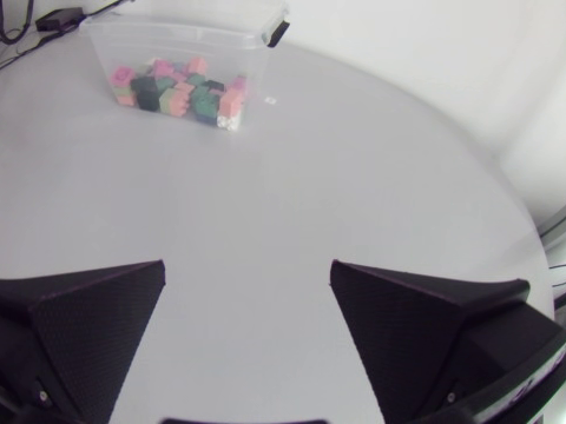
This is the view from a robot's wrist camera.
The photo places the container located at (x=120, y=33) at a depth of 0.23 m.
When pixel (x=258, y=370) and pixel (x=248, y=25) are compared by camera distance, the farther is pixel (x=248, y=25).
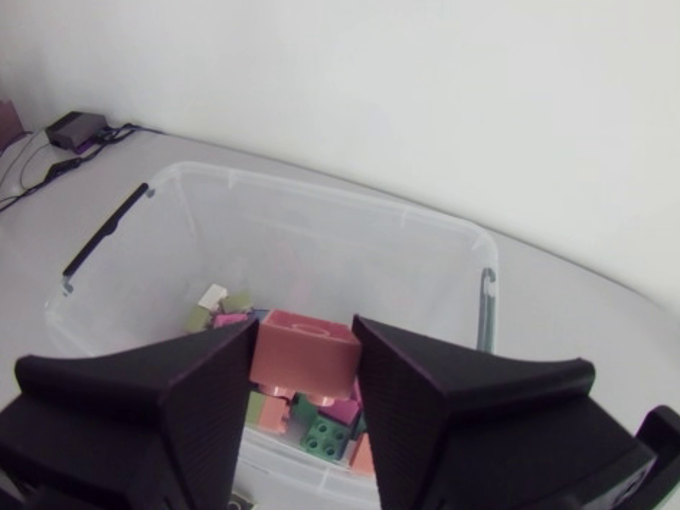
The photo places the red brick located at (x=304, y=355) at a depth of 0.09 m.
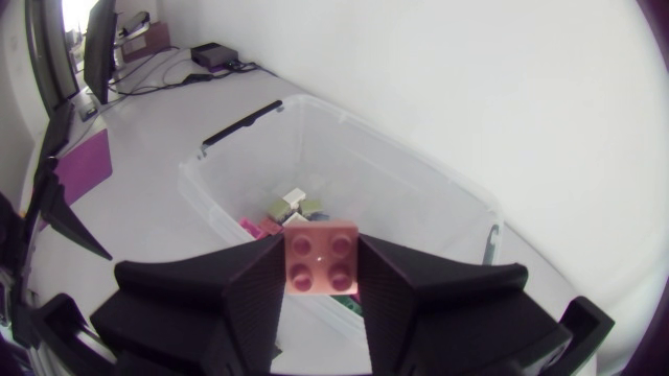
The photo places the pink brick located at (x=321, y=264) at a depth of 0.10 m.
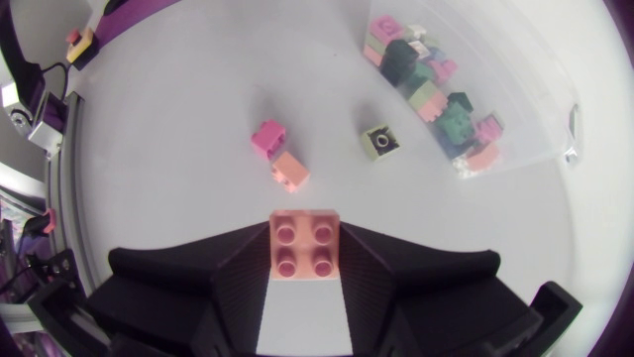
The photo places the salmon-pink four-stud brick located at (x=306, y=246) at a depth of 0.09 m.
